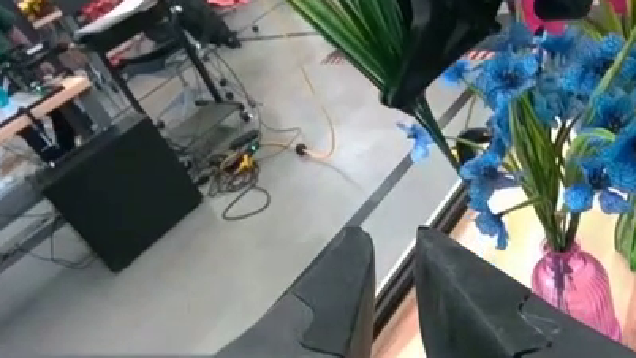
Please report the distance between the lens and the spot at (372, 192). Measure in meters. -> It's roughly 2.309 meters from the lens.
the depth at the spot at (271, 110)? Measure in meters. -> About 3.456 meters from the camera.
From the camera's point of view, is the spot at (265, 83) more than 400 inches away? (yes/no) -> No.
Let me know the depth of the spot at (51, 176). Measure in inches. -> The spot at (51, 176) sits about 94.8 inches away.
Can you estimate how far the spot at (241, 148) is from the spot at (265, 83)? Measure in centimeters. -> Straight line: 96.1 centimeters.
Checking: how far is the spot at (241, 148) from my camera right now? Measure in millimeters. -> Its depth is about 3109 millimeters.
